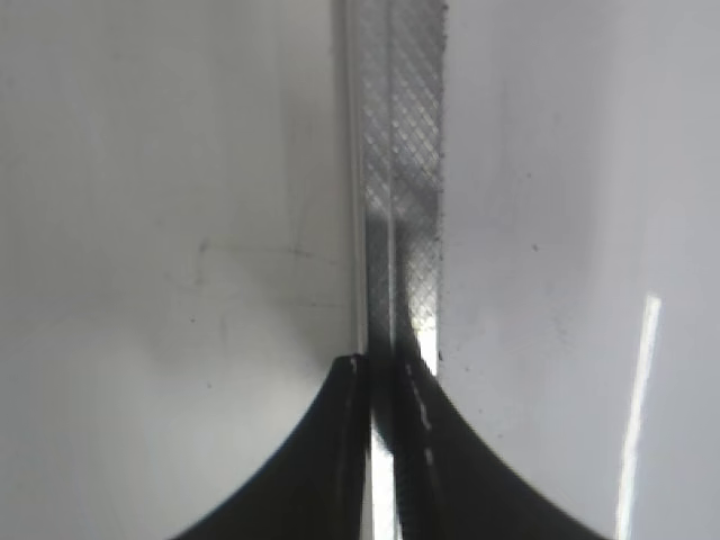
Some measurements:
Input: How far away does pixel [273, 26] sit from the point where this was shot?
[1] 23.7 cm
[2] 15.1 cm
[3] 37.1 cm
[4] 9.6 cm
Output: 4
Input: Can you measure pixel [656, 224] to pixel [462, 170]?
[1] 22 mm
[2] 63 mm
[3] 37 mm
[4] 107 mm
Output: 3
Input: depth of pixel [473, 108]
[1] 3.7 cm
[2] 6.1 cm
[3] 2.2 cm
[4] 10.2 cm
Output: 4
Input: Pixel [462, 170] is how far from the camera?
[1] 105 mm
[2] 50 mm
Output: 1
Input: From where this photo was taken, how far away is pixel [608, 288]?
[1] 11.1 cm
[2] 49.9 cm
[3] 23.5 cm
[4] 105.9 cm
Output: 1
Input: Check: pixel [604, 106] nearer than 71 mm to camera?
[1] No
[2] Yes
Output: 1
